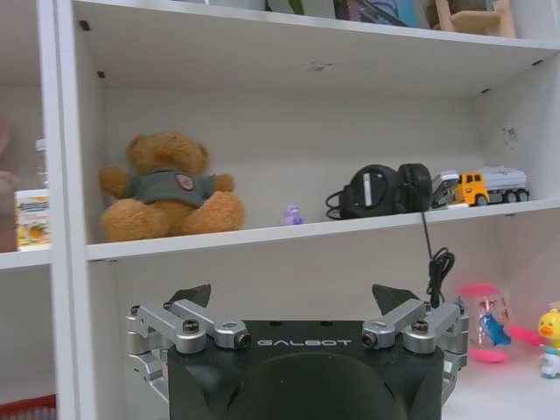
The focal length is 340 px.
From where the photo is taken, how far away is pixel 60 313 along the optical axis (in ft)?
1.312

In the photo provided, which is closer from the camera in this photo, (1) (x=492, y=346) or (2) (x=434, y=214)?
(2) (x=434, y=214)

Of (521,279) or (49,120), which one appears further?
(521,279)

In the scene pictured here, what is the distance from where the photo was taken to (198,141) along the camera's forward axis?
718 millimetres

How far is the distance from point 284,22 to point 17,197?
18.19 inches

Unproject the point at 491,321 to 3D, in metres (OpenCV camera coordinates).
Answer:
(0.477, 0.243, 0.758)

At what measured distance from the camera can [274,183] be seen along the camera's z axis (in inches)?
29.88

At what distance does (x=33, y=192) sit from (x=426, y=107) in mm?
902

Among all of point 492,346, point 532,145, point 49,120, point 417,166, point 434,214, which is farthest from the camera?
point 532,145

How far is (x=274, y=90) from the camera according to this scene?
2.536ft

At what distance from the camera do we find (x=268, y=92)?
77.8 centimetres

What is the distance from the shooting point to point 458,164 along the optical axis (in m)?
0.932

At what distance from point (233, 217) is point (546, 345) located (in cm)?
68.6

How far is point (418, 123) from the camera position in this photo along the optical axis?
0.908 meters

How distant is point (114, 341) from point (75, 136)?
336mm

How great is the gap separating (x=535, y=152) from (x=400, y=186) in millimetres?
488

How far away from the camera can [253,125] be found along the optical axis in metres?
0.762

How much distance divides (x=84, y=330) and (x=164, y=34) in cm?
44.8

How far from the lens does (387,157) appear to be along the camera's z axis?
0.862m

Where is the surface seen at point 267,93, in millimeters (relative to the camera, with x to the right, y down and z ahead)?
(-21, -271, 782)

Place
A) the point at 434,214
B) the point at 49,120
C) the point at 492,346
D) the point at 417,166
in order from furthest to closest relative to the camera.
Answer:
the point at 492,346
the point at 417,166
the point at 434,214
the point at 49,120

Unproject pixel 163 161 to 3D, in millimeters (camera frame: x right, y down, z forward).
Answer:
(-195, -88, 593)

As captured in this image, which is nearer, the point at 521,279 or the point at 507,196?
the point at 507,196
